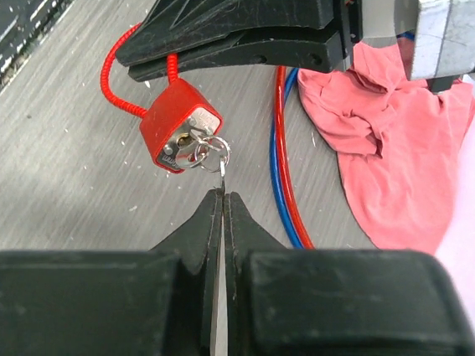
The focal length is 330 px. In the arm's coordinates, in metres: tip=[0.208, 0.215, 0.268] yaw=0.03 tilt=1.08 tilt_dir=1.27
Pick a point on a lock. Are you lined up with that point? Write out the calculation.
Lock: at (180, 117)
Going straight down, the gripper lands at: (107, 197)
Error right in the image ≈ -0.022 m (as if seen from straight overhead; perspective puts the point's pixel right of the landing spot)
Error up in the image ≈ 0.033 m
Image right, in the arm's axes = (cos(yaw), sin(yaw)) = (cos(0.03), sin(0.03)) = (1.000, 0.030)
Image up, in the arm's axes = (-sin(yaw), cos(yaw)) = (-0.030, 1.000)
Move = error right * image right + error up * image up = -0.022 * (1.000, 0.030) + 0.033 * (-0.030, 1.000) = (-0.023, 0.032) m
Target = tip + move = (0.208, 0.215) + (-0.023, 0.032) = (0.185, 0.247) m
Distance to move = sqrt((-0.023)^2 + 0.032^2) = 0.039 m
Lined up (within 0.02 m)? 0.039 >= 0.02, so no
